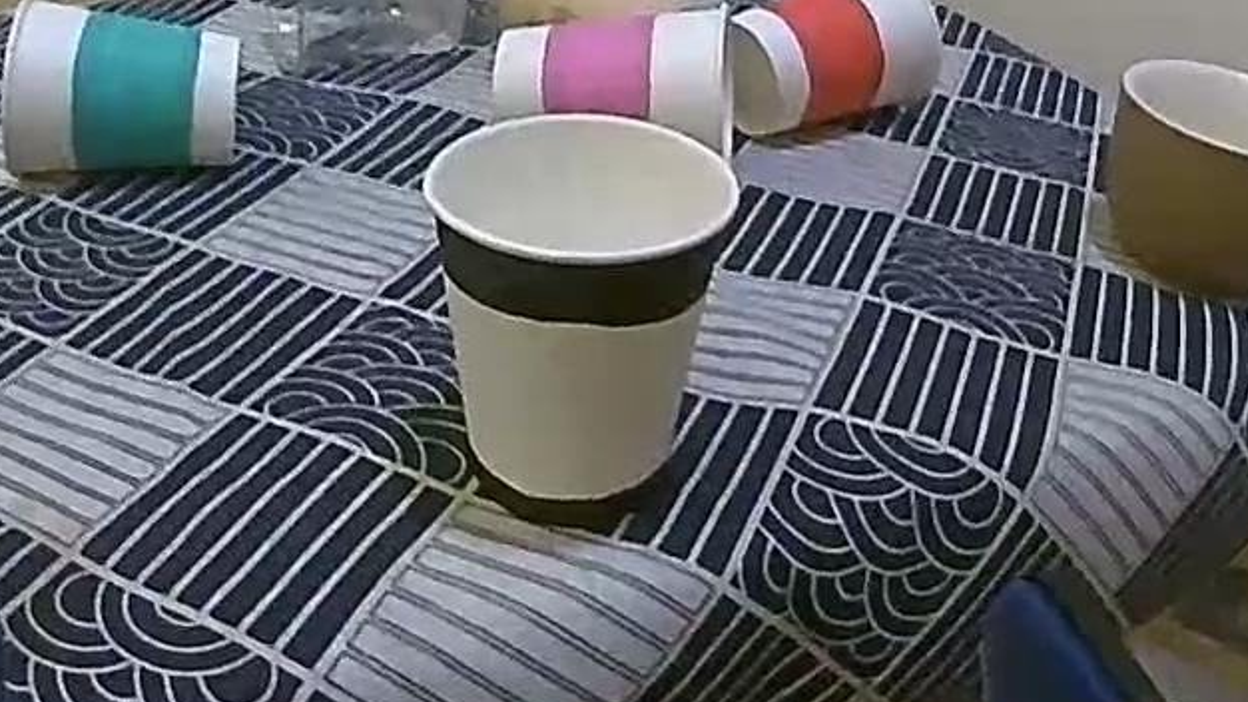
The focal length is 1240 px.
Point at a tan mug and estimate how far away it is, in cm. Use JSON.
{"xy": [1221, 166], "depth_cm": 39.7}
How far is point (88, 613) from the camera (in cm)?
28.4
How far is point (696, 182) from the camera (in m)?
0.30
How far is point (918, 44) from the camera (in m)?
0.53
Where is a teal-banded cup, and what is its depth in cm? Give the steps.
Pixel: (92, 86)
Opposite edges: (119, 14), (119, 170)
Apparent size = 170 - 14 = 156 px
True size ~ 6.2 cm
Depth = focal length * true size / apparent size = 1240 * 6.2 / 156 = 49.3 cm
